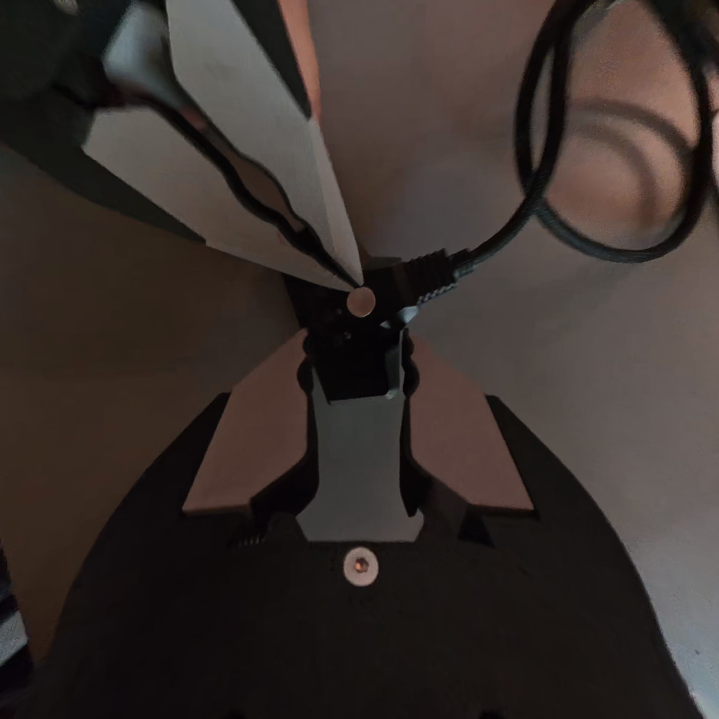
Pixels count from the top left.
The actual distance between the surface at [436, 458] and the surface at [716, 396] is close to 213 millimeters.
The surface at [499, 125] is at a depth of 176 millimeters.
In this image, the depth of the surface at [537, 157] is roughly 176 millimeters.
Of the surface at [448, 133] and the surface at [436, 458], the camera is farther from the surface at [448, 133].
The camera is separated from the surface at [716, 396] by 174 millimeters.
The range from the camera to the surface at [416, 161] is 176 millimeters.
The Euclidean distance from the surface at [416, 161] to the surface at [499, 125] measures 53 millimeters.
